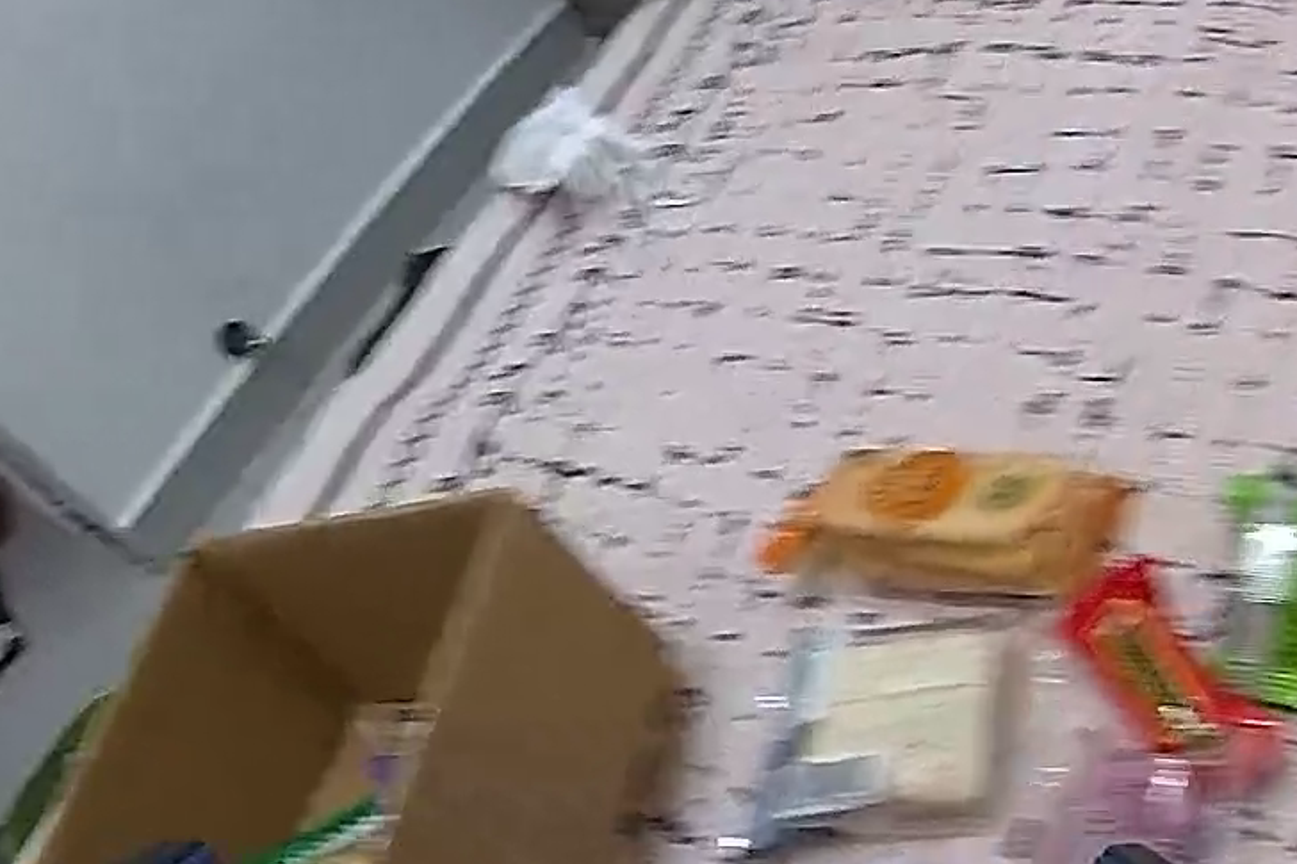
**If the camera were centred on the orange cracker pack and should pan to centre the red bar, which pan direction would be an error, left or right?**
left

**If the red bar were in the middle of the frame, which direction, left or right, would the camera turn to put the orange cracker pack there instead?**
left

**Which of the red bar or the orange cracker pack leaves more empty space between itself and the top of the image?**
the red bar

